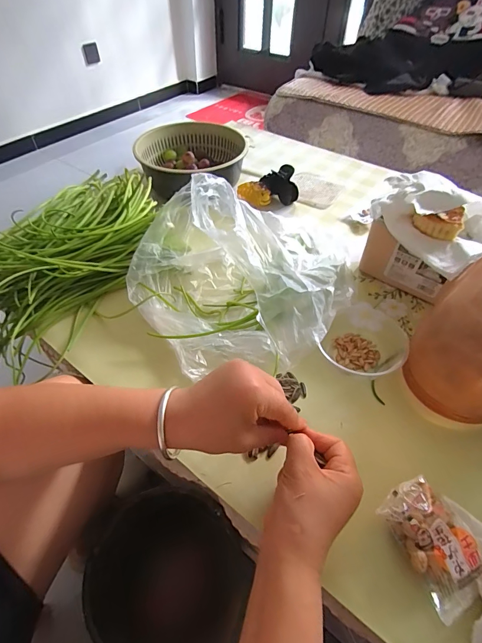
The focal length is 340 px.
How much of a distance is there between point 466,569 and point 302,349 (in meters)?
0.250

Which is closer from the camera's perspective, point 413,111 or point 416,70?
point 413,111

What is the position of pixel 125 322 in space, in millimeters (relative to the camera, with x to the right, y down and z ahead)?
(-167, 4, 489)

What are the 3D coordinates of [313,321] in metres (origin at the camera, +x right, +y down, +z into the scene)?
(0.086, 0.002, 0.421)

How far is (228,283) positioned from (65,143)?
2.224 m

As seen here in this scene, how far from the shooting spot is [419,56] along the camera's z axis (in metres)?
1.408

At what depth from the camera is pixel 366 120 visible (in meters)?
1.219

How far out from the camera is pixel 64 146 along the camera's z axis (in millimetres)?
2180

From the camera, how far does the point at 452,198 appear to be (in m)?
0.457

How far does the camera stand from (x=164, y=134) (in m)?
0.790

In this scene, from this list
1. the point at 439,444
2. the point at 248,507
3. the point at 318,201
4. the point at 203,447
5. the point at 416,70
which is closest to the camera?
the point at 203,447

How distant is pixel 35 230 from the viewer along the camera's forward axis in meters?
0.519

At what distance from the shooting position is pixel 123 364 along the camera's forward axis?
45.2cm

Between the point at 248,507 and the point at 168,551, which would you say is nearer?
the point at 248,507

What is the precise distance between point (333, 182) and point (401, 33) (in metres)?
1.140

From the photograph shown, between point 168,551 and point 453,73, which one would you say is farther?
point 453,73

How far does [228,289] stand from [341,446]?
1.005ft

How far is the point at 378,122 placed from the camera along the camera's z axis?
1.196 metres

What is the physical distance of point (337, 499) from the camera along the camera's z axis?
0.268 m

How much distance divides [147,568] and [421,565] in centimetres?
44.7

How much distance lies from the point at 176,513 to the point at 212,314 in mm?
372

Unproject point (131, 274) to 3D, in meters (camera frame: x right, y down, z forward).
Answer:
(-0.170, -0.069, 0.524)

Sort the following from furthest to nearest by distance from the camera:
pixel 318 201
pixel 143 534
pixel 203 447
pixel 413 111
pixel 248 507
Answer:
pixel 413 111
pixel 318 201
pixel 143 534
pixel 248 507
pixel 203 447
